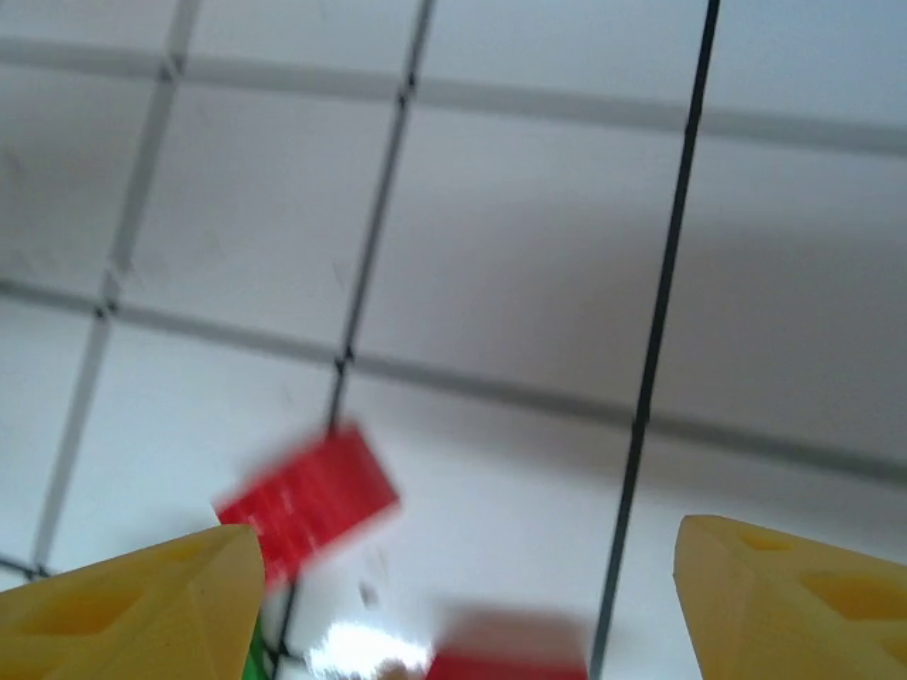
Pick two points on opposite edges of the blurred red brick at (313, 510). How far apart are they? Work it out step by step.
Actual span ≈ 3.1 cm
Opposite edges: (280, 461), (335, 543)
Span in the image = √((335 - 280)² + (543 - 461)²) = 99 px
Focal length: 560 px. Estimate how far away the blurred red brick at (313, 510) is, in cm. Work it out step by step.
Distance from the camera = focal length · actual span / span in the image = 560 · 3.1 / 99 = 17.5 cm
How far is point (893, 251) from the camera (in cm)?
16.8
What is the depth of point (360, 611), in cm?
18.2
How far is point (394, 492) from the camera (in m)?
0.185
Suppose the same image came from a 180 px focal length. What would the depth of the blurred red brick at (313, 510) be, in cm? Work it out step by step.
Distance from the camera = focal length · actual span / span in the image = 180 · 3.1 / 99 = 5.6 cm
